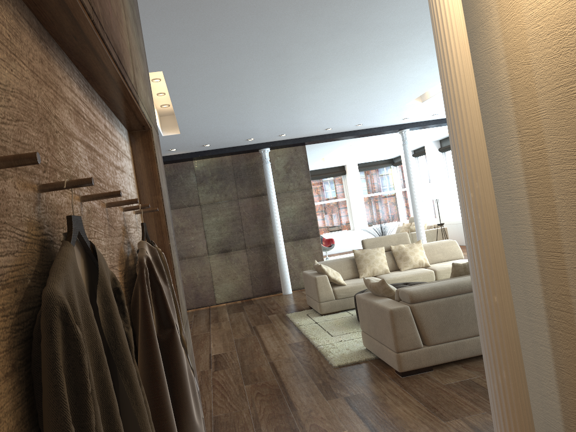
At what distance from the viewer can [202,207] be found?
988 centimetres

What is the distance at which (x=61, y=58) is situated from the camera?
123 centimetres

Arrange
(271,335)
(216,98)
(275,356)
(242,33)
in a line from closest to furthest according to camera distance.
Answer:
(242,33), (275,356), (216,98), (271,335)

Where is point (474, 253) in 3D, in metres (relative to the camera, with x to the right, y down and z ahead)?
(0.91, 0.18, 2.44)

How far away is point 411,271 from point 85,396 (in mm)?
7085

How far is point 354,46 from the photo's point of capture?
15.7 feet

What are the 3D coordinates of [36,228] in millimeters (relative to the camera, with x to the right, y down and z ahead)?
(-435, 21, 861)

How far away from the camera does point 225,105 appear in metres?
6.27

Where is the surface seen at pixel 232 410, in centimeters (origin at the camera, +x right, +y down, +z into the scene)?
(-45, 158, 405)

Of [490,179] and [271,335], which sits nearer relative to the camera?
[490,179]

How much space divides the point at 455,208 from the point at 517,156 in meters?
12.1

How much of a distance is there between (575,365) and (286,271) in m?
7.58

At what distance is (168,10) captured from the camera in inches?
134

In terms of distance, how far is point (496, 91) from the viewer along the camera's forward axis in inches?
103

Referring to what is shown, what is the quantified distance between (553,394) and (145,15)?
11.1 feet

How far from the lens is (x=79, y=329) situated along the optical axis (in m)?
0.74

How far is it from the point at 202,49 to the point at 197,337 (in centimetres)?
429

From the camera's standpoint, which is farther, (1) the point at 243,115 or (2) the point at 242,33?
(1) the point at 243,115

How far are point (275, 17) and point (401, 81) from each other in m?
3.12

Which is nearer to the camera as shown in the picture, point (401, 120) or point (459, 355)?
point (459, 355)

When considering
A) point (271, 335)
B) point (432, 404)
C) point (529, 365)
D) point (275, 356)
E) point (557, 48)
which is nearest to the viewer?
point (557, 48)

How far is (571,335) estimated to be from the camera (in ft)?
7.73

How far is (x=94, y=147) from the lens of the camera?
4.84 ft
